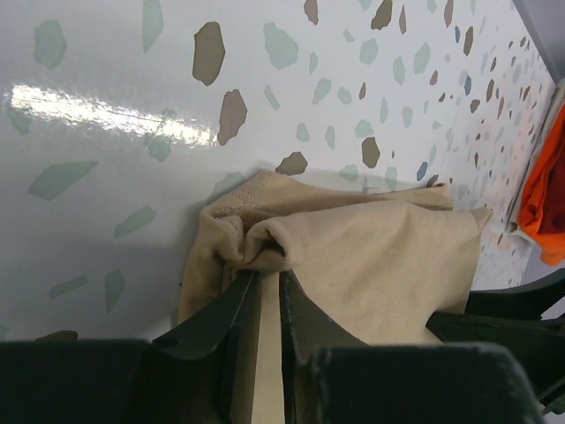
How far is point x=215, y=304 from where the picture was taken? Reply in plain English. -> The depth is 9.8 cm.
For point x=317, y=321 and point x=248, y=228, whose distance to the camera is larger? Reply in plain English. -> The farther one is point x=248, y=228.
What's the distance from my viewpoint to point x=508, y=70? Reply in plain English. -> Looks like 31.5 cm.
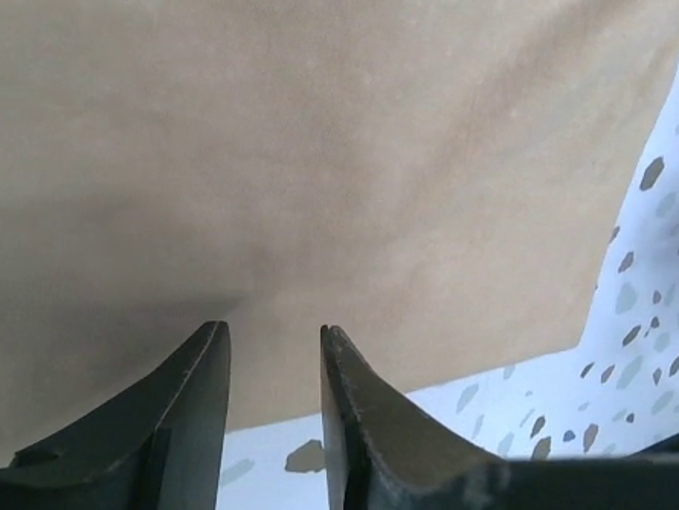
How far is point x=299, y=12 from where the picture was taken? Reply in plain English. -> The depth is 14.7 cm.
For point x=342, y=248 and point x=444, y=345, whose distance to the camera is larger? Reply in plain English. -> The farther one is point x=444, y=345.
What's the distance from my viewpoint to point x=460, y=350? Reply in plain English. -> Looks like 23.7 cm.
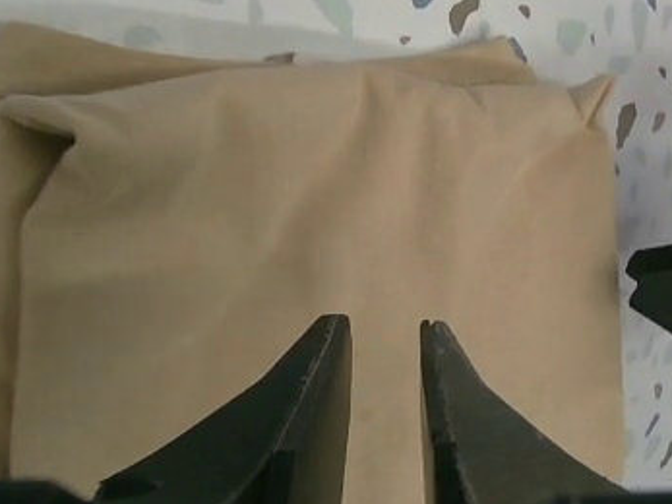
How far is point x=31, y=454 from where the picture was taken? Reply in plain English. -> The depth is 20.2 cm.
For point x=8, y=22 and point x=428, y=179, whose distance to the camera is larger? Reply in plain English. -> The farther one is point x=428, y=179.
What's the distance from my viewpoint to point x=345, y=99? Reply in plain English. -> Looks like 23.1 cm.
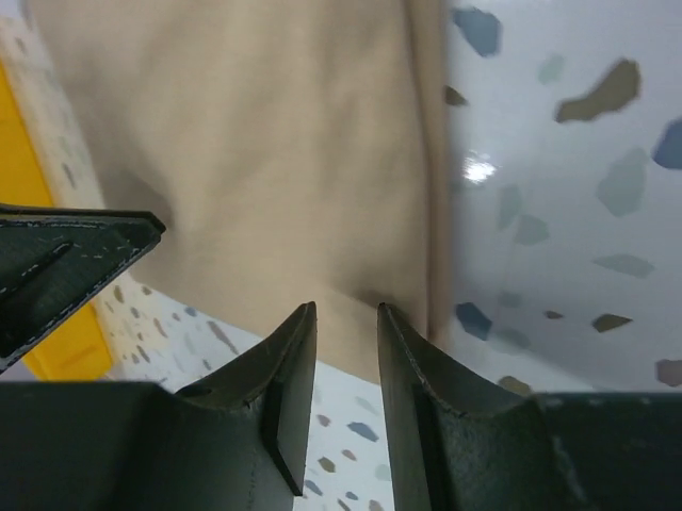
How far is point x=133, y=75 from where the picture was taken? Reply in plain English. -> The depth is 20.0 cm.
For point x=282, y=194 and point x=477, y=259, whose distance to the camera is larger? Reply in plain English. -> The farther one is point x=282, y=194.
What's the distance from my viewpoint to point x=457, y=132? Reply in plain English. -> Looks like 12.4 cm.
